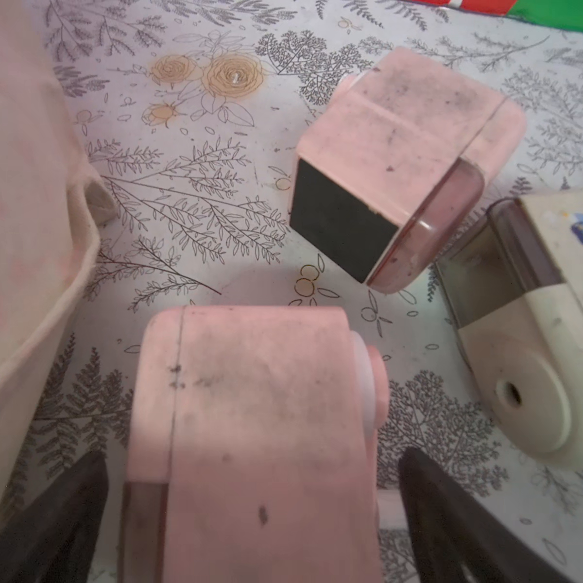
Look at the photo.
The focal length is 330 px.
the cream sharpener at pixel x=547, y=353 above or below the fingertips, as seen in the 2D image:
Above
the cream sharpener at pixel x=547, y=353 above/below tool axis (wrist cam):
Up by 2.4 centimeters
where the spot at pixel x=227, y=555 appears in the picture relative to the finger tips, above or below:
Below
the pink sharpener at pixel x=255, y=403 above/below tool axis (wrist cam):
Up by 2.4 centimeters
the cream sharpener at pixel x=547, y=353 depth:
10.3 centimeters
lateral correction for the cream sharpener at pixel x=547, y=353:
Right
